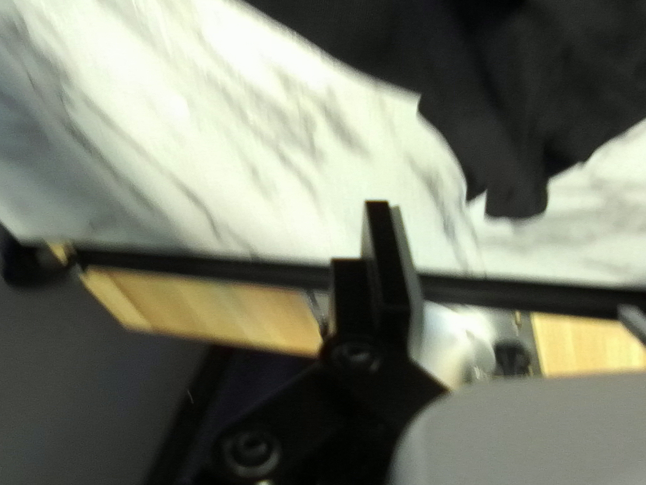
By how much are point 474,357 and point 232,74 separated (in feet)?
0.983

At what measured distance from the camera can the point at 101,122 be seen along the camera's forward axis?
1.500ft

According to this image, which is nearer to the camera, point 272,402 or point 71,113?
point 272,402

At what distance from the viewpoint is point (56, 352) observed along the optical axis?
73.1 centimetres

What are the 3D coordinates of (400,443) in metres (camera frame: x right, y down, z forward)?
(0.009, 0.024, 0.079)

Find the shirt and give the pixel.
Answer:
[574,19]

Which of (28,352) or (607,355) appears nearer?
(607,355)

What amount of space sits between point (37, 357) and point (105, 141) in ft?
1.129

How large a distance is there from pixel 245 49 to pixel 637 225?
236mm

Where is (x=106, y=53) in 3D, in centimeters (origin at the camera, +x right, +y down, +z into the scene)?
(-13.3, -11.6, 40.0)

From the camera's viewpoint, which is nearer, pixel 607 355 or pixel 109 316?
pixel 607 355

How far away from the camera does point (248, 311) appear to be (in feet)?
2.070

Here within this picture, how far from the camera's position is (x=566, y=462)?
69 mm

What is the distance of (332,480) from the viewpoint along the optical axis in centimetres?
10.2

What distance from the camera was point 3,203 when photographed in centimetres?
60.7

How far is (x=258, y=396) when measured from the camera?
93.4 cm

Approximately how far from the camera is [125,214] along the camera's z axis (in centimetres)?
54.9

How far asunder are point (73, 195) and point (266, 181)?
7.92 inches
